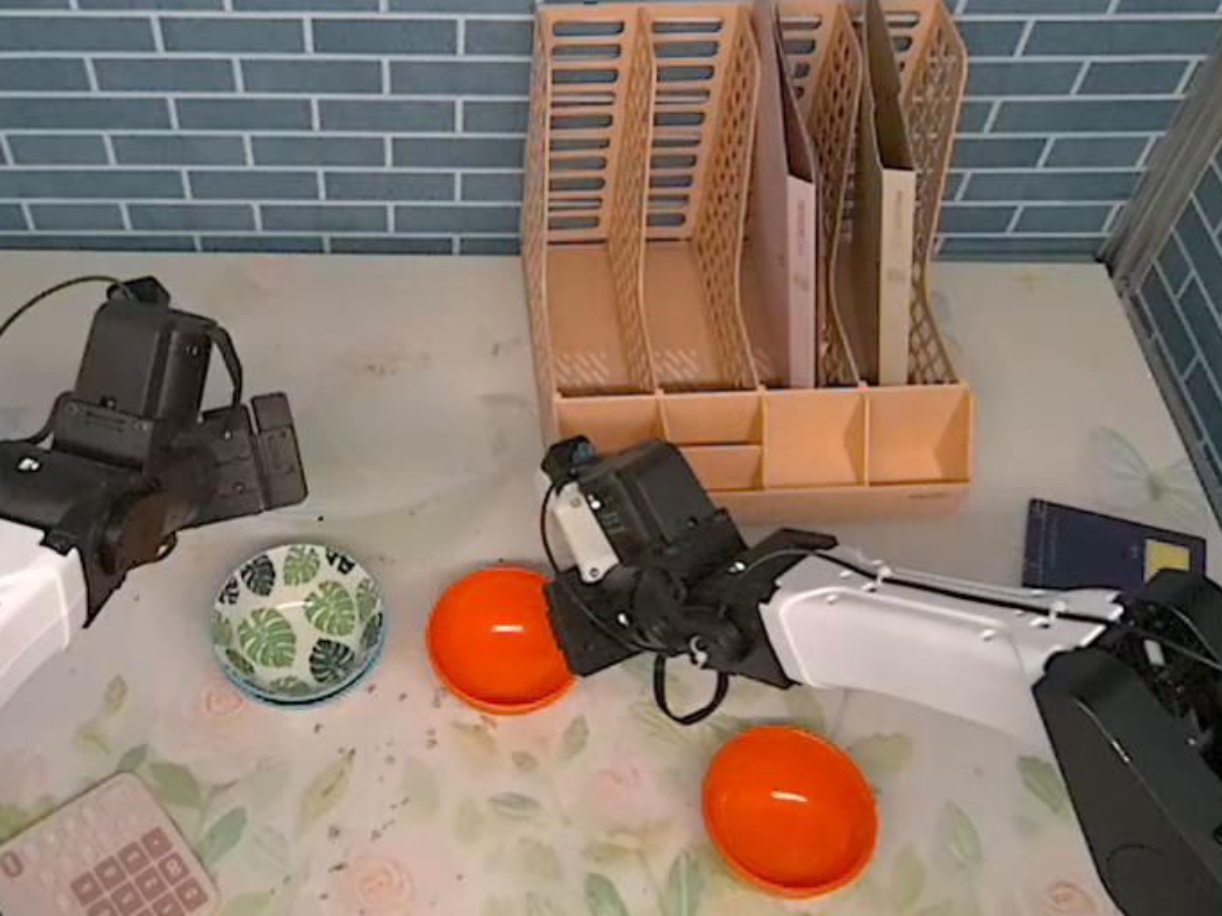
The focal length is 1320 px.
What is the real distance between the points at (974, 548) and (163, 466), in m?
0.677
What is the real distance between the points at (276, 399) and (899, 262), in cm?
46.0
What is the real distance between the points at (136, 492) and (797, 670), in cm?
34.1
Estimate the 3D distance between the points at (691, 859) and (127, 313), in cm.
53.5
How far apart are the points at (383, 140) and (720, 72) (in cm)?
29.5
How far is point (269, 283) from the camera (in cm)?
122.9
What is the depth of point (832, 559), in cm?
66.2
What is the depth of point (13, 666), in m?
0.539
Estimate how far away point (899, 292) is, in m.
0.955
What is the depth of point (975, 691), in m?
0.572
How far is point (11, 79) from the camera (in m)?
1.114
